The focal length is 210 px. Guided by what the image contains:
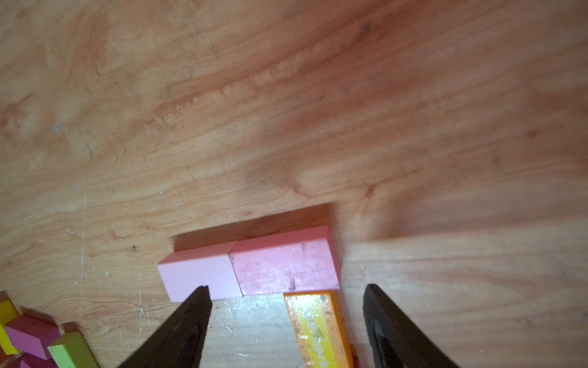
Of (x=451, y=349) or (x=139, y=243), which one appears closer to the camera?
(x=451, y=349)

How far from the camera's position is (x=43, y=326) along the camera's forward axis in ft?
0.748

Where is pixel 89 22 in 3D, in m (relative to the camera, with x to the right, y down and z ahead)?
(-0.130, -0.096, 0.135)

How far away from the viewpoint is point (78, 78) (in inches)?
5.79

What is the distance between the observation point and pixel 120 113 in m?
0.143

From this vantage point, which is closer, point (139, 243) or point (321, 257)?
point (321, 257)

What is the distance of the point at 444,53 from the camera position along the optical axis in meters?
0.090

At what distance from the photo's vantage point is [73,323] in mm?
222

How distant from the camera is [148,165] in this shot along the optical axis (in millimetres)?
145

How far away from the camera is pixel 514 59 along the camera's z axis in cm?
8.4

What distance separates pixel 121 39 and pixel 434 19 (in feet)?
0.574

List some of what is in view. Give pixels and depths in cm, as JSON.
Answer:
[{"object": "orange block", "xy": [318, 327], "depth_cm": 12.0}]

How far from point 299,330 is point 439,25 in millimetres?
161

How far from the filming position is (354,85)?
0.101 m

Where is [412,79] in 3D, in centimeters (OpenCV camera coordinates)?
(5.7, -4.3, 9.4)

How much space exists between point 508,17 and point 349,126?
71 mm

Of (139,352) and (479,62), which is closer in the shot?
(139,352)

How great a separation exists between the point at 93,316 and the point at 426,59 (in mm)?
337
